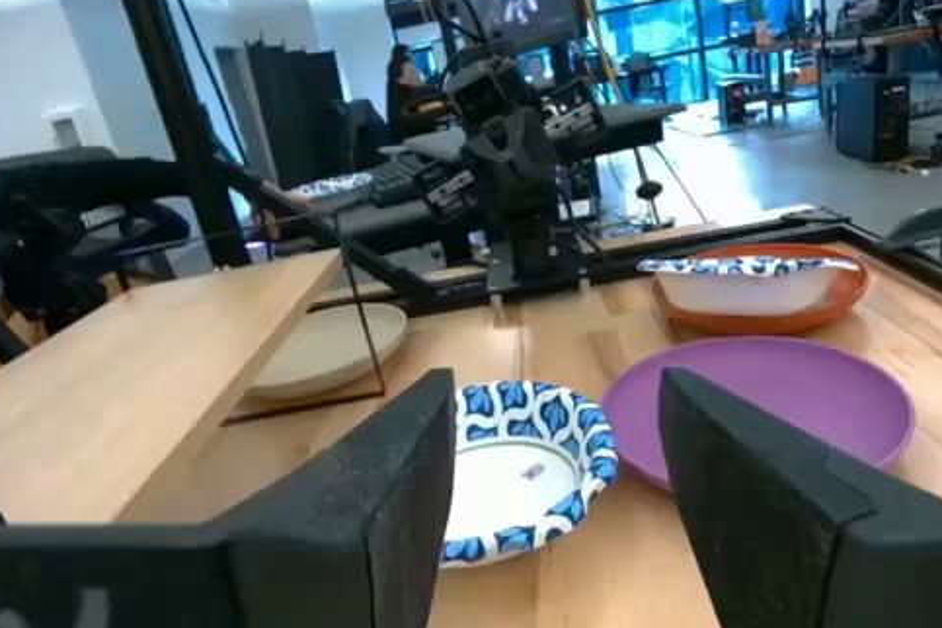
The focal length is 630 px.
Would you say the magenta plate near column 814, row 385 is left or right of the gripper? From what I can see, right.
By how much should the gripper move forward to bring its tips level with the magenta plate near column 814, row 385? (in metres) Roughly 0.305m.
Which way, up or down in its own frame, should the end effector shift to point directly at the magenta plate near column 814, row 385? Move down.
